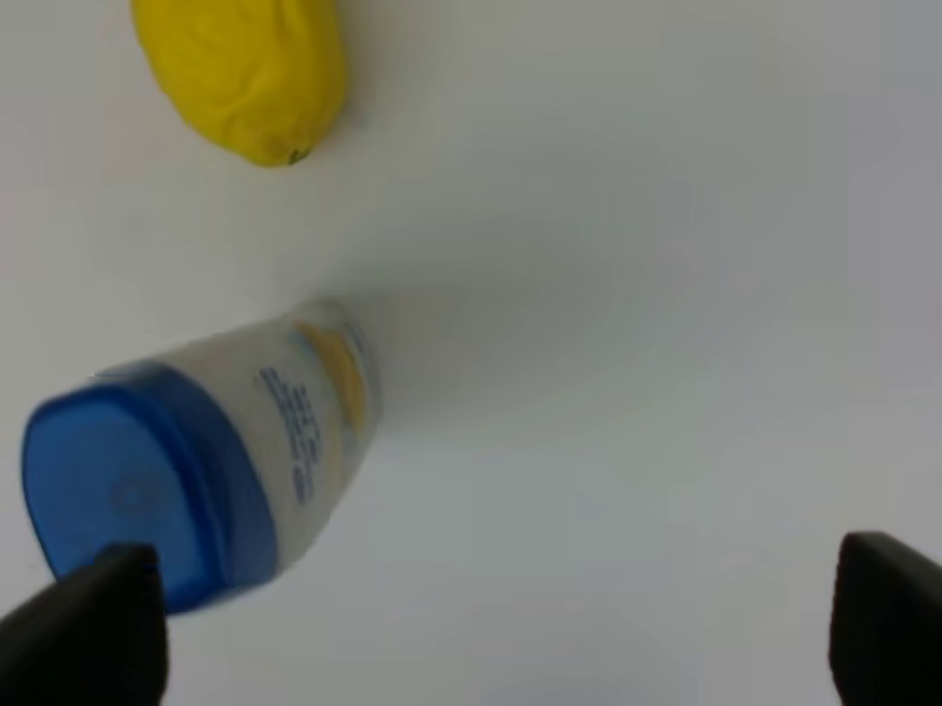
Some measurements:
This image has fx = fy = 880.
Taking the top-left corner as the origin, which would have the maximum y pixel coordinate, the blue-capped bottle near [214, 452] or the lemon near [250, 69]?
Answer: The blue-capped bottle.
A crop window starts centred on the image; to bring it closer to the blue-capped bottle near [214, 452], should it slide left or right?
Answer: Left.
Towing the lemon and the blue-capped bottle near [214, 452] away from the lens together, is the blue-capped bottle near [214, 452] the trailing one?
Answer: Yes.
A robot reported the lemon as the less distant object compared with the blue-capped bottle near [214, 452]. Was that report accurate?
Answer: No.
